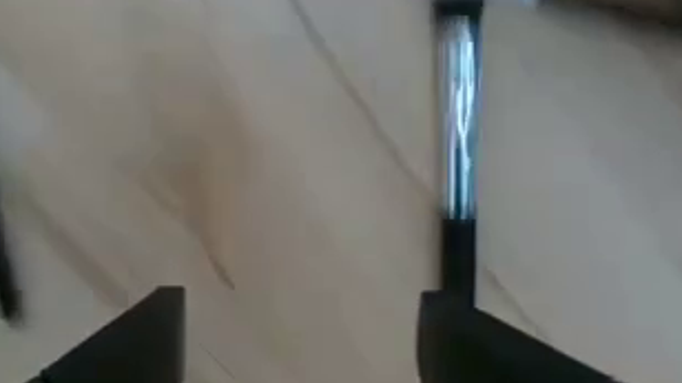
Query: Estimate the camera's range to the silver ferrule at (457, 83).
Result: 172 mm
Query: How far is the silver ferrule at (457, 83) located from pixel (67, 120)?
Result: 90 mm
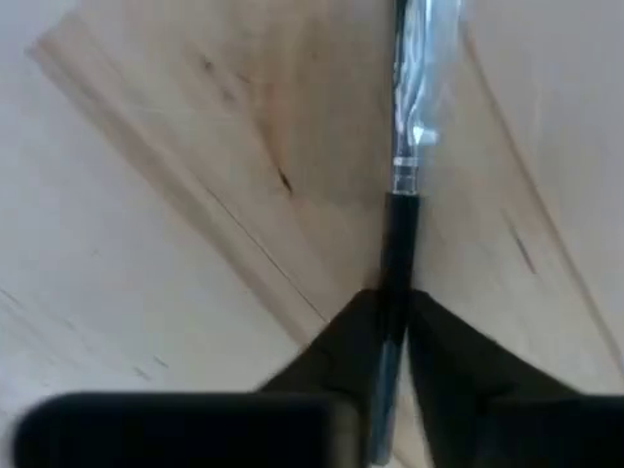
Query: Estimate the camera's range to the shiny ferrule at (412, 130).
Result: 79 mm
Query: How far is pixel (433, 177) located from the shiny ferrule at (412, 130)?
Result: 10 mm
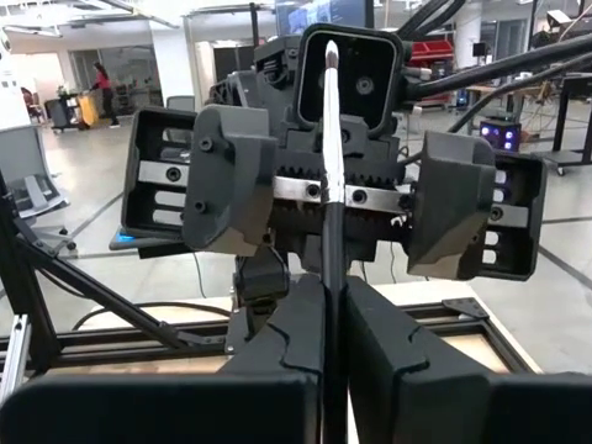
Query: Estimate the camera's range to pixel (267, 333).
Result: 72 mm
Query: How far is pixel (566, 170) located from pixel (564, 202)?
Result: 1057 mm
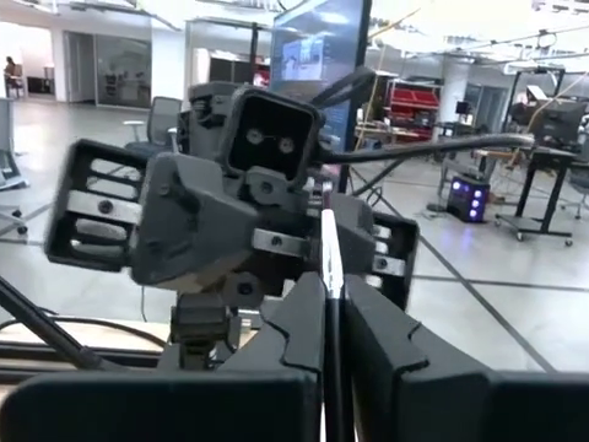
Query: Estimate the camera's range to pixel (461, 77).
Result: 5628 mm
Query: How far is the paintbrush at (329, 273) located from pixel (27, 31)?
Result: 6437 mm
